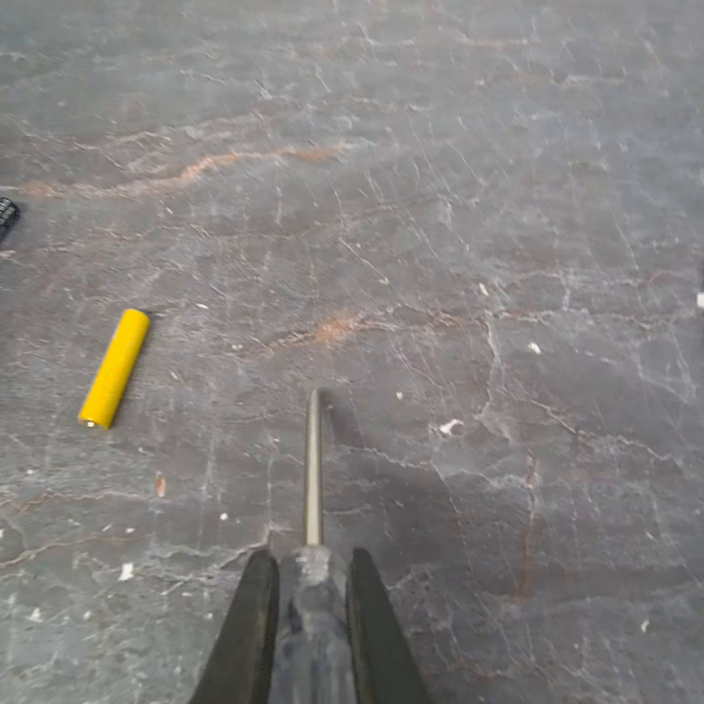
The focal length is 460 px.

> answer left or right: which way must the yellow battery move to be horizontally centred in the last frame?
right
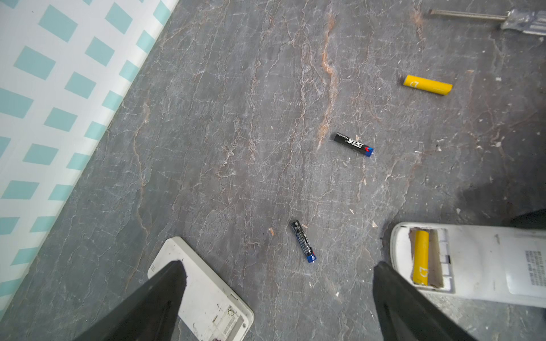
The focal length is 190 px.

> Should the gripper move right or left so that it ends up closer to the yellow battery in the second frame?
right
